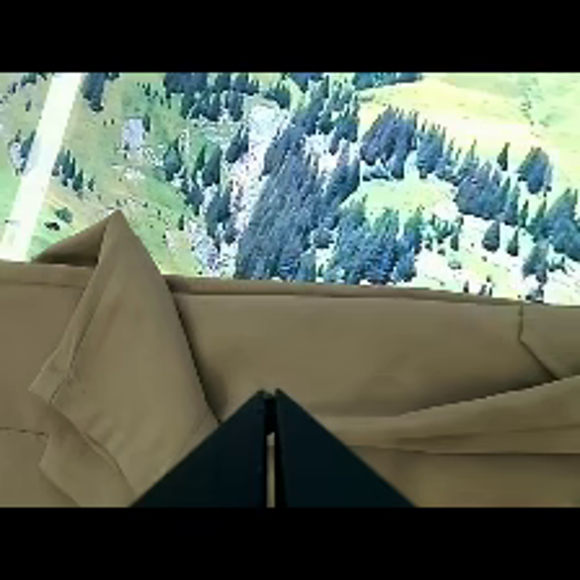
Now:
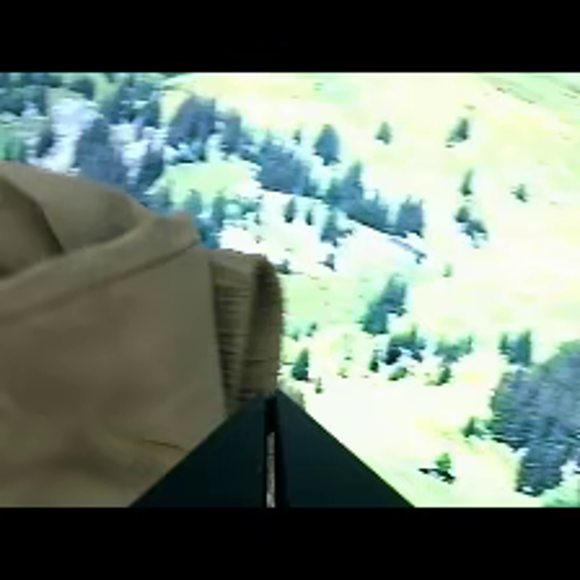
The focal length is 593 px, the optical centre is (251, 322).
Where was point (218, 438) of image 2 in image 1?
on the gripper
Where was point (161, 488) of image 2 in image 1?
on the gripper
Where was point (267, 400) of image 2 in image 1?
on the gripper
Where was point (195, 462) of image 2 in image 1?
on the gripper
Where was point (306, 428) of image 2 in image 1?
on the gripper
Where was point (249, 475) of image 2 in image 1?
on the gripper
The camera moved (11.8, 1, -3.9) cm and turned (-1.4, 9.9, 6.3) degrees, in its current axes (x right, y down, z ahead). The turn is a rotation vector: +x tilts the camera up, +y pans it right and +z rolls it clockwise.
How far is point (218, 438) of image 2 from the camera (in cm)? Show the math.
In image 1: it moves with the camera, so can't triangulate
Depth: about 13.1 cm
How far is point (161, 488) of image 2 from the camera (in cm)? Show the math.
In image 1: it moves with the camera, so can't triangulate
Depth: about 10.8 cm
